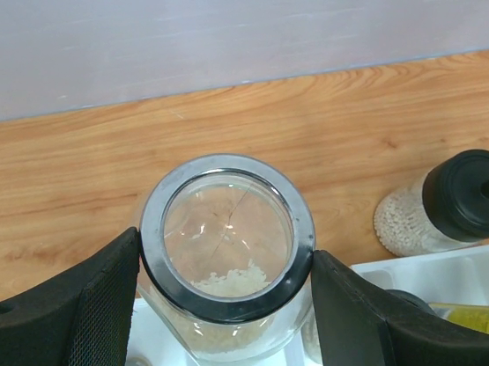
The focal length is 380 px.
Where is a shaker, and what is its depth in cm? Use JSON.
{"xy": [460, 207], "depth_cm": 24.8}
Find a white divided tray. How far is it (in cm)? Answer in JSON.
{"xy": [465, 276], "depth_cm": 34.6}
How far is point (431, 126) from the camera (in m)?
0.39
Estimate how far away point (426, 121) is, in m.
0.39
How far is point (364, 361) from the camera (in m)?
0.09
